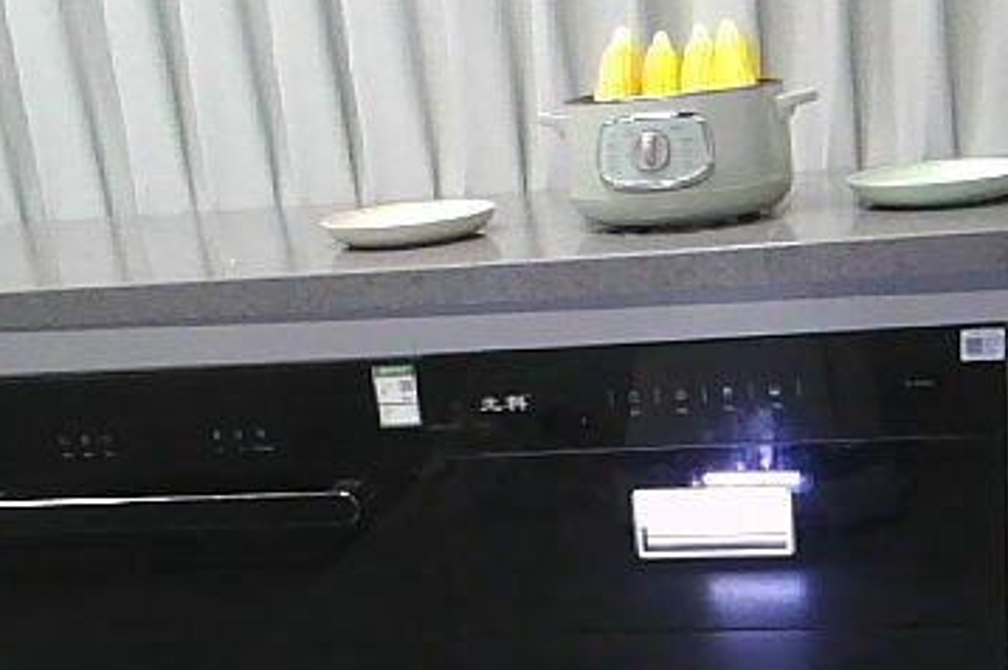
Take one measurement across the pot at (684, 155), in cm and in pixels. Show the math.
Real span ≈ 23.0 cm
Endpoints: (569, 166), (790, 146)
Span in pixels = √((790 - 569)² + (166 - 146)²) = 222 px
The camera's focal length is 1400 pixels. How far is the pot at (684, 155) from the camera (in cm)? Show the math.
Distance from the camera = focal length × real span / span in pixels = 1400 × 23.0 / 222 = 145.0 cm
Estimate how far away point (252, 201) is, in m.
2.045
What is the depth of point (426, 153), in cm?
198.4
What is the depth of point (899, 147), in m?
1.873
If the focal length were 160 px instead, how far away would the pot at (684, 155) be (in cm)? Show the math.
Distance from the camera = focal length × real span / span in pixels = 160 × 23.0 / 222 = 16.6 cm
